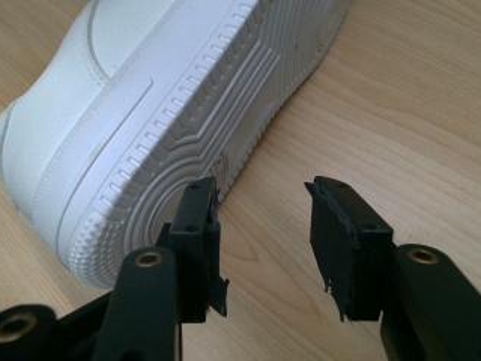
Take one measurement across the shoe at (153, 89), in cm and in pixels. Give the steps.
Actual size ≈ 10.2 cm
Edge pixels: (74, 24), (242, 163)
Size in the image = √((242 - 74)² + (163 - 24)²) = 218 px
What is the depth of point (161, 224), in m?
0.128
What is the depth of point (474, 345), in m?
0.047
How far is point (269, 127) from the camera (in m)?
0.208
